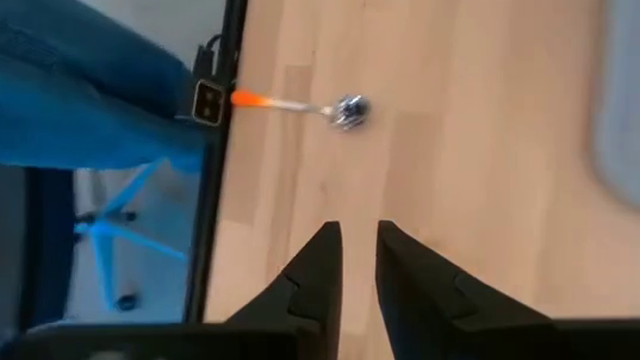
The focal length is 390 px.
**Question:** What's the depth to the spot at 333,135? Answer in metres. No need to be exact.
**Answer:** 0.41 metres from the camera.

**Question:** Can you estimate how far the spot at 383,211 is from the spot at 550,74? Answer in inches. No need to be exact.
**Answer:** Just about 8 inches.

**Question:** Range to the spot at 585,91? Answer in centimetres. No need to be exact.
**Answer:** Looks like 33 centimetres.

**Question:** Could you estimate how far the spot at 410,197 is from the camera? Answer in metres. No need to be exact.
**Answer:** Roughly 0.38 metres from the viewpoint.

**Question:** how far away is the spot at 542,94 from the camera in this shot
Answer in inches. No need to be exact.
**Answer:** I'd say 14 inches.

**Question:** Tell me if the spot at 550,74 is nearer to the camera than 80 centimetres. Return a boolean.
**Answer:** True

